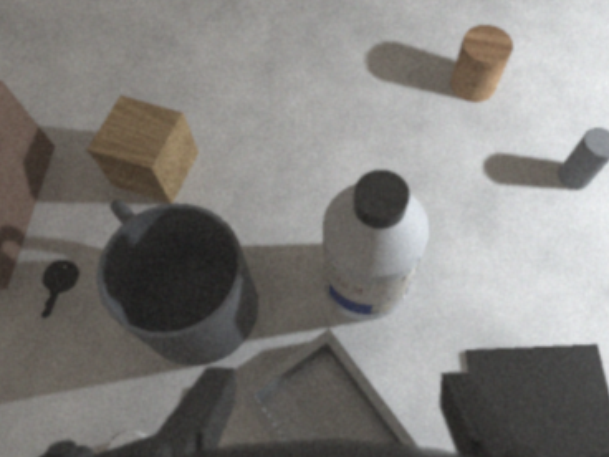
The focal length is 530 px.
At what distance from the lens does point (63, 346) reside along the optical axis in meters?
0.384

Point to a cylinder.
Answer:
[588,158]

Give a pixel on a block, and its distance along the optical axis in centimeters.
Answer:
[144, 149], 39.3 centimeters

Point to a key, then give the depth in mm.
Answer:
(58, 282), 404 mm

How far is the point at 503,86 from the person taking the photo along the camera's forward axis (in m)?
0.475

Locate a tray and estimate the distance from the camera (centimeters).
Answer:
[323,399], 35.6 centimeters

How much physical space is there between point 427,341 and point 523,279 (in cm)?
9.1

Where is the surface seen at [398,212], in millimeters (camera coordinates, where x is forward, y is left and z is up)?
(275, -50, 8)

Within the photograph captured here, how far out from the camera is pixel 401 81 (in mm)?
481

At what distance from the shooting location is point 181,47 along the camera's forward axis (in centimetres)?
50.8

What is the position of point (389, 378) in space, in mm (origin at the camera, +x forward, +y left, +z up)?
(364, -61, -106)

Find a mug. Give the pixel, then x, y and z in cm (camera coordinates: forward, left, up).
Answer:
[177,282], at (39.9, 9.5, -4.1)

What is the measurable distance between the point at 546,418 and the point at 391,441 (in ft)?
0.354

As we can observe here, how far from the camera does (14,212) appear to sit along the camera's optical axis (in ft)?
1.345

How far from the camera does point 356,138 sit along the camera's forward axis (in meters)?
0.456

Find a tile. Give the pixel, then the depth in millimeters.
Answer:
[551,398], 349 millimeters

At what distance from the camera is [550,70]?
0.481 meters

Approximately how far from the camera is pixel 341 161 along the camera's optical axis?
1.462ft
